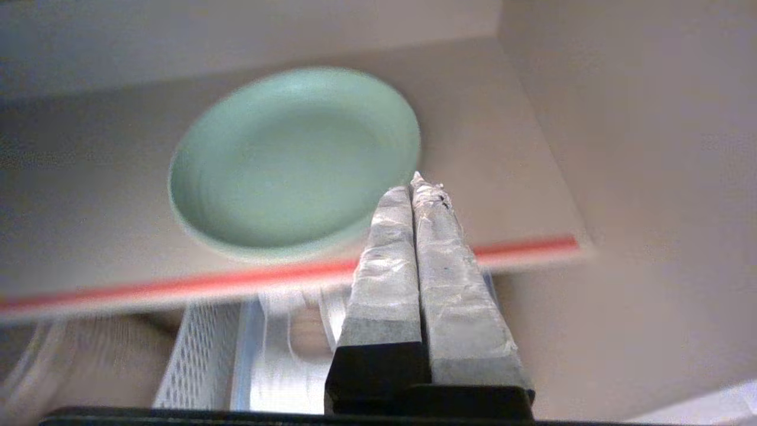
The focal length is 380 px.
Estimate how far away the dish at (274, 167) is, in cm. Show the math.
Real size ≈ 20.6 cm
Endpoints: (170, 193), (419, 132)
Apparent size = √((419 - 170)² + (193 - 132)²) = 256 px
Distance = focal length × real size / apparent size = 380 × 20.6 / 256 = 30.6 cm
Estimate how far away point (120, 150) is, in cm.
37.1
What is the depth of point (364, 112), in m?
0.347
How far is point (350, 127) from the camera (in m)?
0.345
